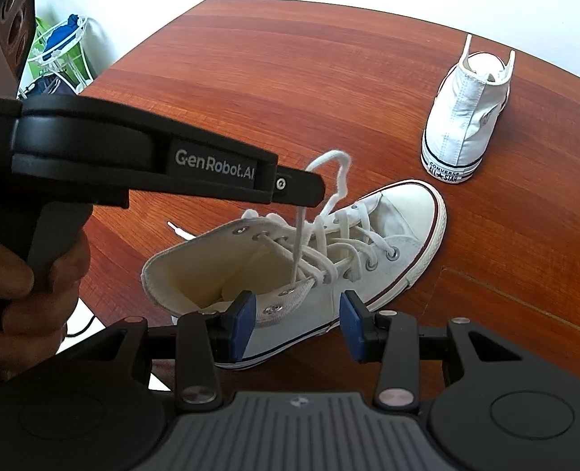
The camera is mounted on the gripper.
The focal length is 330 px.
**I'm trying to tell which is farther from the camera, pixel x=129, y=128 or pixel x=471, y=107. Answer in a sentence.**
It's pixel x=471, y=107.

**I'm trying to tell which is farther from the camera, pixel x=345, y=228 or pixel x=183, y=80. Answer in a sentence.**
It's pixel x=183, y=80.

**I'm trying to tell which is farther from the camera, pixel x=373, y=172 or pixel x=69, y=275. Answer in a sentence.**
It's pixel x=373, y=172.

**depth from camera for pixel x=317, y=80
Tell me briefly.**
451 mm, roughly.

**What is the direct line distance between pixel x=345, y=228 and pixel x=317, y=80? Answer in a sentence.**
They're about 295 mm apart.

**Can you measure pixel x=69, y=275 to pixel x=183, y=80? Tell me briefly.**
About 510 mm, straight-line.

